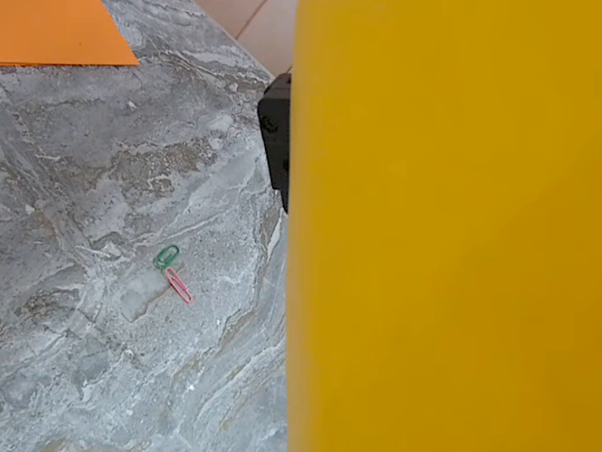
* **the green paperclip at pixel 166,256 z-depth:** 424mm
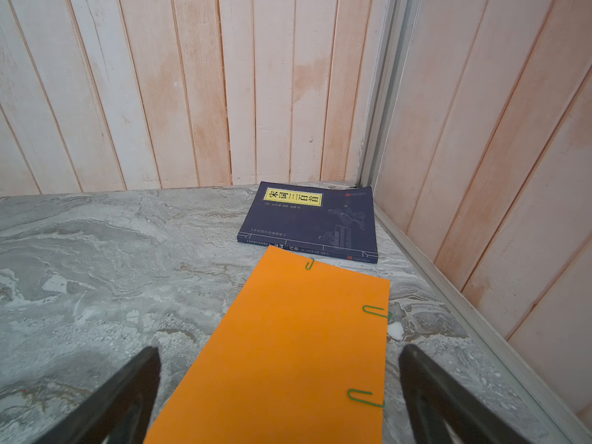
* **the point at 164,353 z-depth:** 212mm
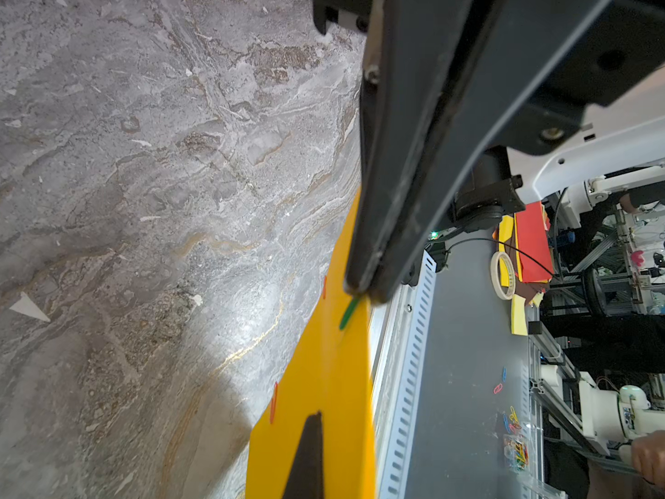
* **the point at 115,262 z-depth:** 198mm
